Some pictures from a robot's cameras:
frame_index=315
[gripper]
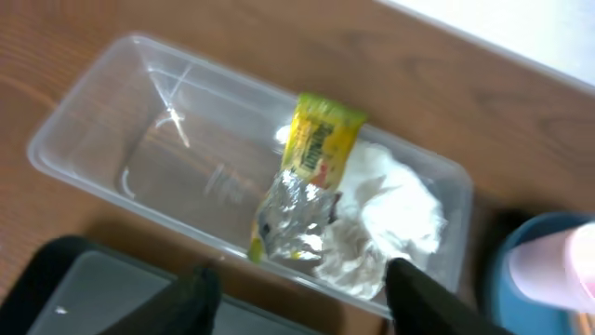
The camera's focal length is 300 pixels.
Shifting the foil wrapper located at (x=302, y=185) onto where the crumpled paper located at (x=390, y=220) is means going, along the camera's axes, 8 centimeters to the right, 3 centimeters down and 2 centimeters forward.
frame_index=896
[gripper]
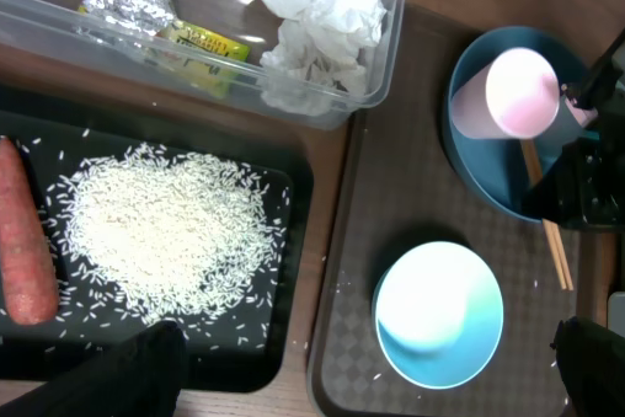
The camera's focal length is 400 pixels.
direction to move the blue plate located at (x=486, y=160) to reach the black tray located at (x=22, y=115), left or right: left
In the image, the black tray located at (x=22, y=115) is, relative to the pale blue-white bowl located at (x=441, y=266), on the left.
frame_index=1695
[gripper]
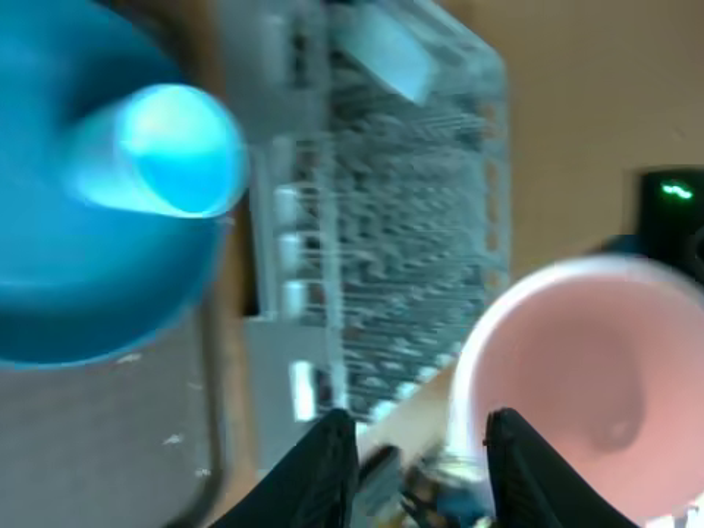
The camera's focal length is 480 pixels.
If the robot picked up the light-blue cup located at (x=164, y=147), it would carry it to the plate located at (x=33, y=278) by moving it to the left in the frame.
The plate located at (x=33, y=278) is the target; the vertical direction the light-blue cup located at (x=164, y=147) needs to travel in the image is down.
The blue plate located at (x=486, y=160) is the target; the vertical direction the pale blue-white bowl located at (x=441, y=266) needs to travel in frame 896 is up.
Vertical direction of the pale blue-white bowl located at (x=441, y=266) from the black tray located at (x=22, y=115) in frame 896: down
